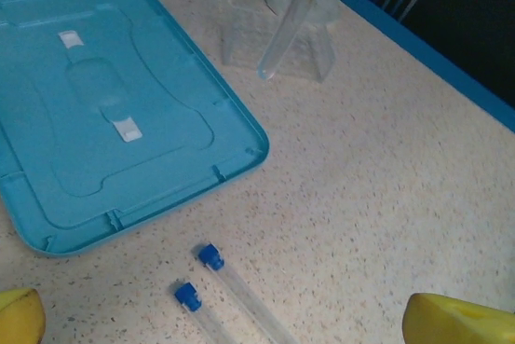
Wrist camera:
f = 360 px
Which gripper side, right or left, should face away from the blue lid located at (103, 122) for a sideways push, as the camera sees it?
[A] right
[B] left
[A] right
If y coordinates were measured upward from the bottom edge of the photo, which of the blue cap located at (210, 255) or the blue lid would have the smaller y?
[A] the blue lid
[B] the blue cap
[B] the blue cap
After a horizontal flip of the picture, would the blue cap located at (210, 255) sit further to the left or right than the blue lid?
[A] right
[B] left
[B] left
